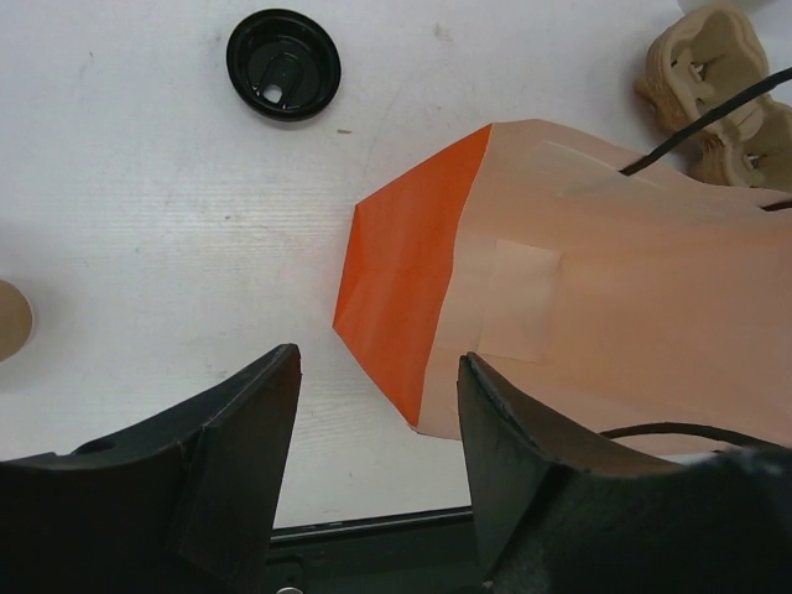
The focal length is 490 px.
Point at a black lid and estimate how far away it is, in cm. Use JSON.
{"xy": [281, 56], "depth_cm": 40.0}
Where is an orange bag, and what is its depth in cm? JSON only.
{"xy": [501, 238], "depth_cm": 45.7}
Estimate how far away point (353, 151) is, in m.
0.424
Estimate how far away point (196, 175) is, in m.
0.394
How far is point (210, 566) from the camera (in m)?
0.080
